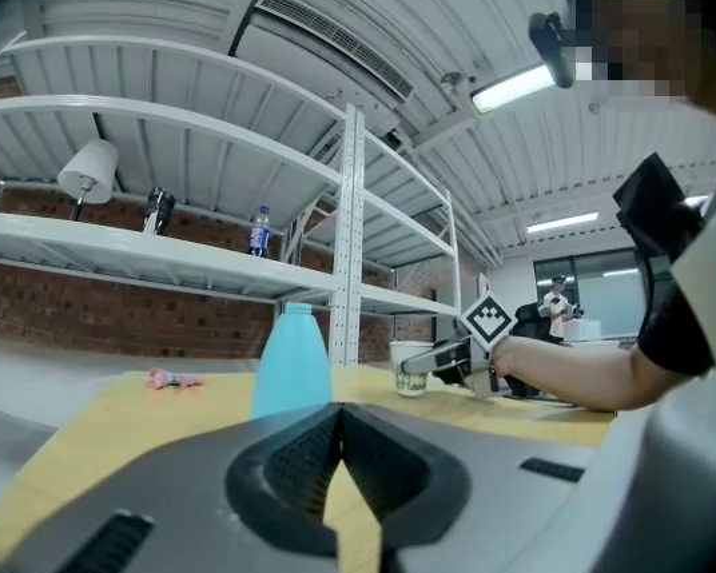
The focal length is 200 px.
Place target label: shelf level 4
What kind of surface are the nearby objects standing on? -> They are on a yellowish, wood-like tabletop.
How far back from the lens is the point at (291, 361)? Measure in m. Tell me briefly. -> 0.16 meters from the camera.
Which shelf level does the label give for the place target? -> Shelf level 4
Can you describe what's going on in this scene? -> A light blue bottle-shaped object stands on a yellowish table in front of a dark gripper, with a small pink item to its left. On the right, a person's arm reaches in beside another gripper device with a black-and-white marker, next to a pale cup. Behind them are white metal shelves holding a lamp and a bottle, a brick wall, and another person in the distance.
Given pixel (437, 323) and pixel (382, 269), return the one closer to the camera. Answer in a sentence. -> Pixel (382, 269) is in front.
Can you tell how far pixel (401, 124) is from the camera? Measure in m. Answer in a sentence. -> Pixel (401, 124) sits about 1.79 meters away.
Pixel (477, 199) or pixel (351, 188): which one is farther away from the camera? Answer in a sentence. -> Pixel (477, 199) is further away.
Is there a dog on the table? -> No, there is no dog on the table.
